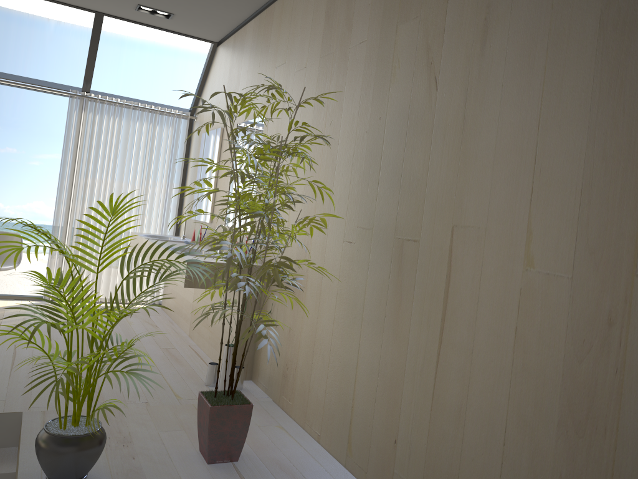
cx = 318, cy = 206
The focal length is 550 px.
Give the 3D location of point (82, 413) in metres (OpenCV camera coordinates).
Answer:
(-1.21, 1.06, 2.83)

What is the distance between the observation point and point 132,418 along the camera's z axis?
9.31 feet

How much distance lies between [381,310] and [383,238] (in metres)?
0.32

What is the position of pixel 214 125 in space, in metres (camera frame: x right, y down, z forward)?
(-1.00, -0.78, 5.28)

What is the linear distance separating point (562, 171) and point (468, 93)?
0.56 metres

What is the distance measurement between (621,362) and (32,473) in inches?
85.1

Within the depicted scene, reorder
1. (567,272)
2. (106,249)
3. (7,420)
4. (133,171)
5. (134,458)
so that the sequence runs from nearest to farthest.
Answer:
(567,272), (106,249), (134,458), (7,420), (133,171)

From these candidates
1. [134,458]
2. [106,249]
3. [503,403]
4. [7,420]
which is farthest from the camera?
[7,420]

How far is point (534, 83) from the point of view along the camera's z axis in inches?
71.9

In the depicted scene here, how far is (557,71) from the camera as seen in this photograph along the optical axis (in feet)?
5.73

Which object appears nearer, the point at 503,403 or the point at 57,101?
the point at 503,403

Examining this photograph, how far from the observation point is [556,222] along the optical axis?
5.53ft

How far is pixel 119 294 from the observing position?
18.7ft

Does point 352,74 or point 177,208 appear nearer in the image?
point 352,74

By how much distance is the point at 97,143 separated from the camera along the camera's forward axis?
555 centimetres

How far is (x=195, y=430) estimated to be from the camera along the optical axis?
2778mm

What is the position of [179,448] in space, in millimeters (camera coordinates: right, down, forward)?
(-649, 1120, 2558)

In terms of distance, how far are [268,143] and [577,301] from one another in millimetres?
1468

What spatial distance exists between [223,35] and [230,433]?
387 centimetres

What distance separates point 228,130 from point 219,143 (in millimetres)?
194

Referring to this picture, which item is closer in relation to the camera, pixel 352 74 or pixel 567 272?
pixel 567 272

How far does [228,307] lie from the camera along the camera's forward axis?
2460 millimetres

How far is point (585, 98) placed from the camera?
1.65 meters
